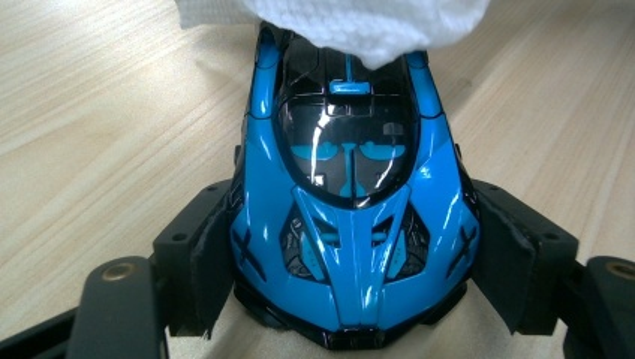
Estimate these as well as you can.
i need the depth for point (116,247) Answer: 10.5 cm, roughly.
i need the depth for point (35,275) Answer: 10.0 cm, roughly.
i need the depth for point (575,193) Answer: 11.6 cm, roughly.
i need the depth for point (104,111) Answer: 13.4 cm, roughly.
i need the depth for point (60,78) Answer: 14.3 cm, roughly.
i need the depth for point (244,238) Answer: 7.5 cm, roughly.
